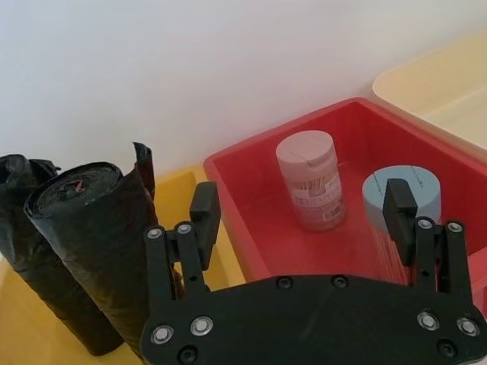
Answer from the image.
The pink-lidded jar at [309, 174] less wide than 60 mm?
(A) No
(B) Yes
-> B
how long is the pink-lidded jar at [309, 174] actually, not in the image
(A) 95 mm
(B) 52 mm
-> A
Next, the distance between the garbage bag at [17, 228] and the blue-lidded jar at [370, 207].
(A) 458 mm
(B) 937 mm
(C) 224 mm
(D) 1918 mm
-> C
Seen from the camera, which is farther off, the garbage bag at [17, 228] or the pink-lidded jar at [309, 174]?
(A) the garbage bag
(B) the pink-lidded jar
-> B
